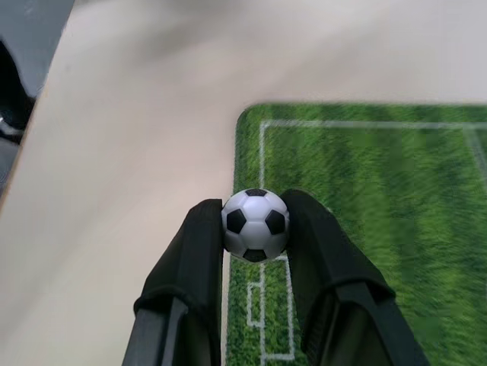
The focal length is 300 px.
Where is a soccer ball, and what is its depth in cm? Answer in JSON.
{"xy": [256, 224], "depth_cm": 8.2}
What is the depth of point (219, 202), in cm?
9.6
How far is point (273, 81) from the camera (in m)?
0.183
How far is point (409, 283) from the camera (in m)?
0.129
